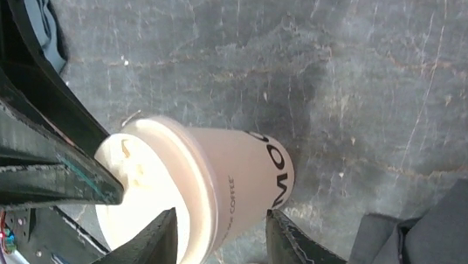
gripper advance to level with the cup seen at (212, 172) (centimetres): 3.5
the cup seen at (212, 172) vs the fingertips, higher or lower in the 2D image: higher
